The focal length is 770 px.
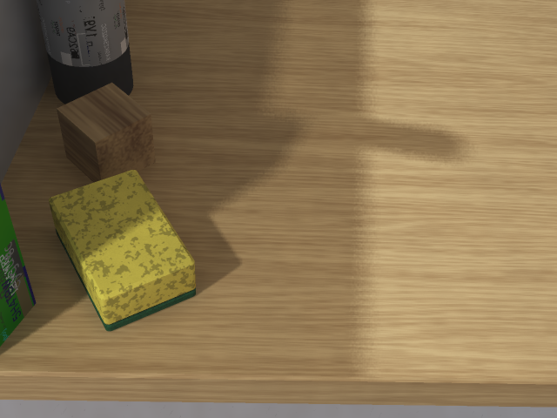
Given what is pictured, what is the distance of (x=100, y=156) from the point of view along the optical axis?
508mm

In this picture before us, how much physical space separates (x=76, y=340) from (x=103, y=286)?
0.040 meters

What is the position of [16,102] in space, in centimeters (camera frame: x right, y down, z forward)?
(-18.2, -7.4, 54.4)

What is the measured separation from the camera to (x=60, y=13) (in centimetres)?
52.6

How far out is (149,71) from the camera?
622mm

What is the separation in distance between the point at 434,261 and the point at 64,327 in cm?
23.3

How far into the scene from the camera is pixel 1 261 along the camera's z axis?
413mm

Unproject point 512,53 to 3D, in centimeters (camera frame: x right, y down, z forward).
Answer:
(20.2, -13.5, 66.6)

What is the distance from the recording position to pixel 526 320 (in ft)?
1.547

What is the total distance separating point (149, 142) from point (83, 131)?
1.91 inches

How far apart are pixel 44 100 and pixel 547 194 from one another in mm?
379

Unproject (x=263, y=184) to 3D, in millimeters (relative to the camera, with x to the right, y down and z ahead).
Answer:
(-11, -17, 541)

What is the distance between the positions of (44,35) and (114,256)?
19.7 centimetres

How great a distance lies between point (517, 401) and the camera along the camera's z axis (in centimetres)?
45.7

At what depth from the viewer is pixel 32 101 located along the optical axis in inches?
22.62

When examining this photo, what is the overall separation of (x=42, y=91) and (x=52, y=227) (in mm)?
139

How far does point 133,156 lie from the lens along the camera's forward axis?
53.1 cm

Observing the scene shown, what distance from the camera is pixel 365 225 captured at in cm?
51.9
